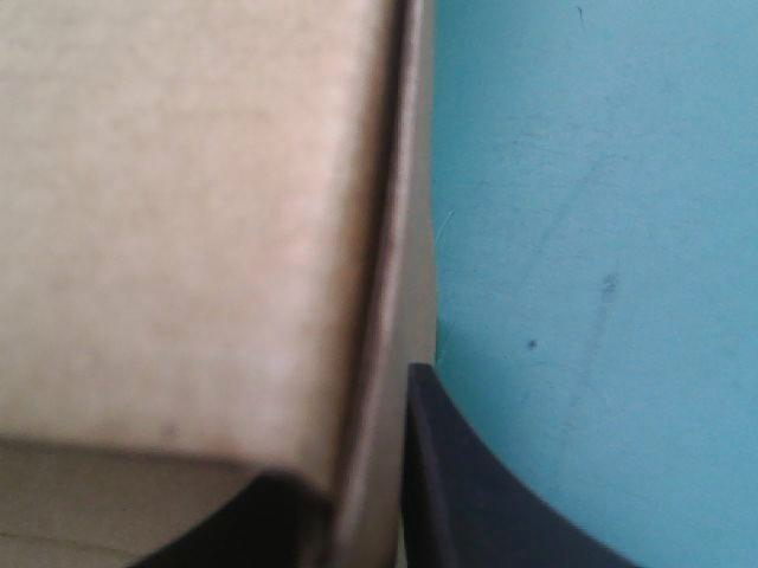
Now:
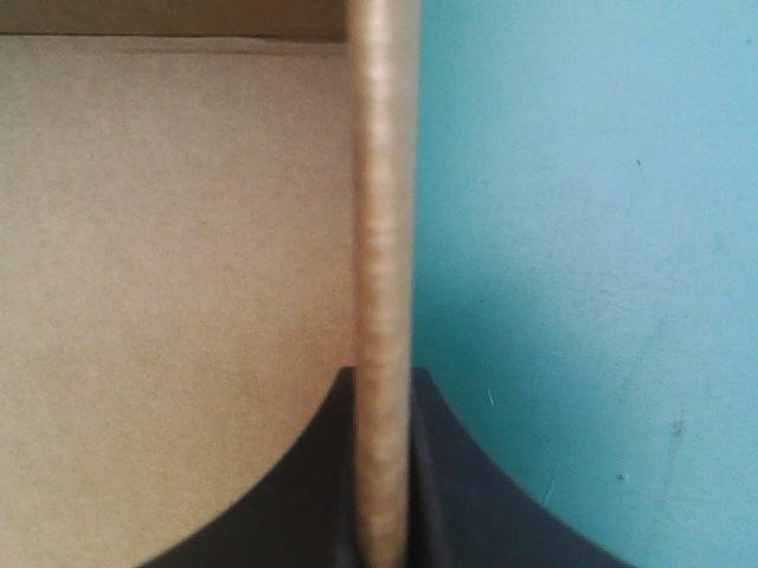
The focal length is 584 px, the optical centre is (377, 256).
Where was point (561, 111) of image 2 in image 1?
out of view
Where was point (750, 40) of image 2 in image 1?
out of view
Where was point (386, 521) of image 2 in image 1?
moved
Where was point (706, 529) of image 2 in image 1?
[643, 410]
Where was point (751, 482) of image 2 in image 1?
[704, 348]
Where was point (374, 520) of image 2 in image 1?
moved
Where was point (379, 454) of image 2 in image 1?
moved
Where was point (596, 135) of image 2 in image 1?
out of view
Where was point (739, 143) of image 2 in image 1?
out of view
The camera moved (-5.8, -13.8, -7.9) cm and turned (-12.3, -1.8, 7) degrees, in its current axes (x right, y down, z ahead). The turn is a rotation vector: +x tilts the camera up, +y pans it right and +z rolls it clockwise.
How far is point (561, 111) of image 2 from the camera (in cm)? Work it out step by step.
In image 1: out of view, so can't triangulate
Estimated depth ≈ 34.6 cm
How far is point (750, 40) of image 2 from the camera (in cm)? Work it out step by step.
In image 1: out of view, so can't triangulate
Estimated depth ≈ 31.6 cm
